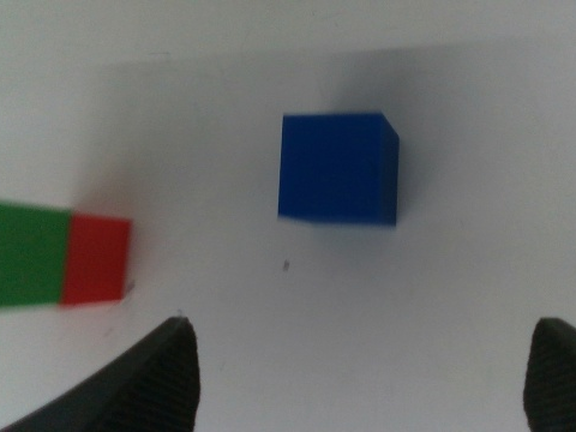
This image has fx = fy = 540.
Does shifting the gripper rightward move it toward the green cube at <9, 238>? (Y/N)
N
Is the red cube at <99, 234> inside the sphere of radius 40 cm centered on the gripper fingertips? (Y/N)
Y
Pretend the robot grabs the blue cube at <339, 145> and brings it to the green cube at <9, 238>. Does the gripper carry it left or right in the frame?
Left
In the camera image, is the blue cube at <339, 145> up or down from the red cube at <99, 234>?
Up
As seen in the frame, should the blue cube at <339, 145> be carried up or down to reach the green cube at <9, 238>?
Down
